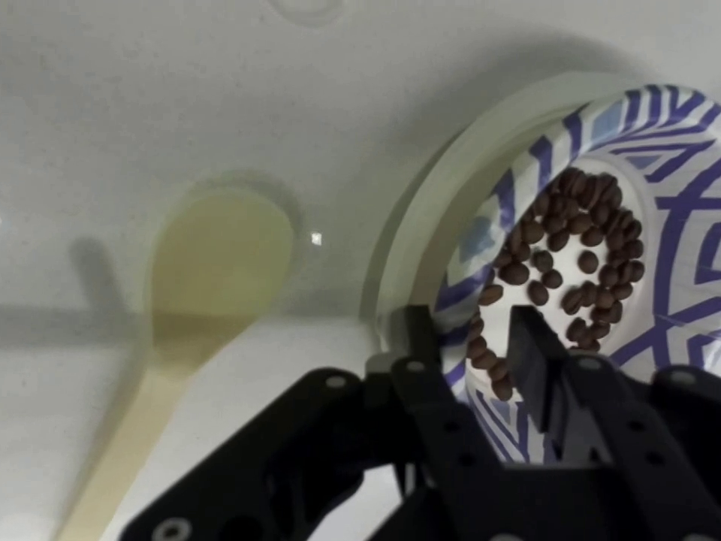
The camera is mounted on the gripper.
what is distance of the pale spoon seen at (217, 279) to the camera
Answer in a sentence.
From the viewpoint of this photo, the pale spoon seen at (217, 279) is 15.9 cm away.
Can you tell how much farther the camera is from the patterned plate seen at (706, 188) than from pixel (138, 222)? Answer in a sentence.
From the camera, the patterned plate seen at (706, 188) is more distant than pixel (138, 222) by 4.2 cm.
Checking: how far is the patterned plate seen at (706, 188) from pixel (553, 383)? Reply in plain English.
Straight-line distance, the patterned plate seen at (706, 188) to pixel (553, 383): 10.8 cm.
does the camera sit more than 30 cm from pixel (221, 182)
no
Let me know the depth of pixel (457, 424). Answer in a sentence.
In camera coordinates, pixel (457, 424) has a depth of 9.7 cm.
